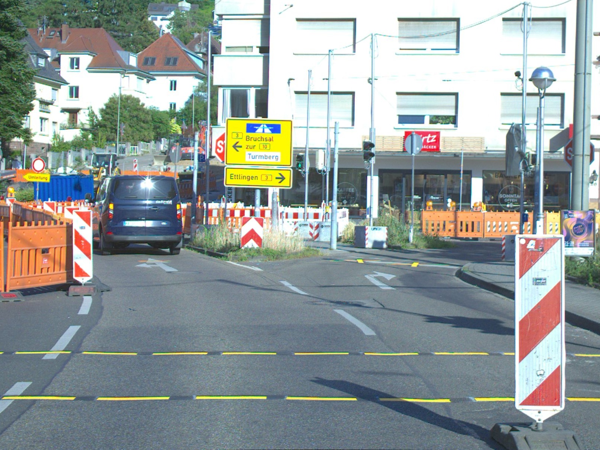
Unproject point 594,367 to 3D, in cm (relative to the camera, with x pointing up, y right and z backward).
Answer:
(-128, 268, -1165)

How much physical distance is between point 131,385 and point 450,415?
104 inches

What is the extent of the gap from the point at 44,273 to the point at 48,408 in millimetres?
10368

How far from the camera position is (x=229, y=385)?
33.4ft

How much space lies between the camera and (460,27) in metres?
51.9

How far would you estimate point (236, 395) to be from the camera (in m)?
9.74

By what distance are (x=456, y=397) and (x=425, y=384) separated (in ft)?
2.50

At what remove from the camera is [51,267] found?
1938cm

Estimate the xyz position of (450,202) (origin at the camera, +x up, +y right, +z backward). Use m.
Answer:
(0.93, 6.35, -53.91)

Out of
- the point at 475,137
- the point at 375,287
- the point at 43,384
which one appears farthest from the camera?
the point at 475,137

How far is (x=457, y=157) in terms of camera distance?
51730 millimetres

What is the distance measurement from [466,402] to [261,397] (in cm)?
153

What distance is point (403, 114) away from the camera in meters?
52.1

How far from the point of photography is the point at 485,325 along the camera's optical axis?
15.2m

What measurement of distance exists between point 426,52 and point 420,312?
36276 millimetres

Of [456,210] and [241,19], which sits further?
[241,19]

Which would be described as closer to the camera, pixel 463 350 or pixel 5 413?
pixel 5 413

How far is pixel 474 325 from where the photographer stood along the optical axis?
597 inches

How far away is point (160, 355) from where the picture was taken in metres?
12.1

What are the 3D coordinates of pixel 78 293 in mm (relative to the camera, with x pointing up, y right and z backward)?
(-1034, -3340, -19454)

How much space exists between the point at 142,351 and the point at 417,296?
7585 mm

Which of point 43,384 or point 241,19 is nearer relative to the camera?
point 43,384

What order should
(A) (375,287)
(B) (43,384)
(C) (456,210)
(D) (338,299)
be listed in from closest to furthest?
(B) (43,384)
(D) (338,299)
(A) (375,287)
(C) (456,210)
